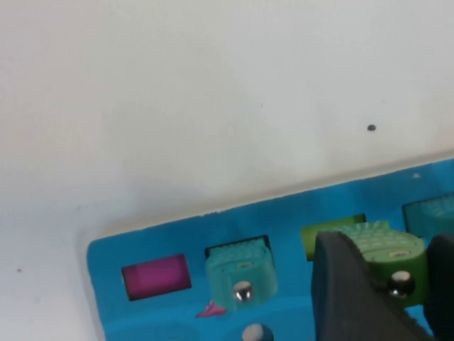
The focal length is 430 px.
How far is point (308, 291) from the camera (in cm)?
16.9
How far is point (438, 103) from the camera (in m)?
0.169
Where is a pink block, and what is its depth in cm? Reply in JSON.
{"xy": [161, 276], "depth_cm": 17.1}
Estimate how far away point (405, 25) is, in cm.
17.2
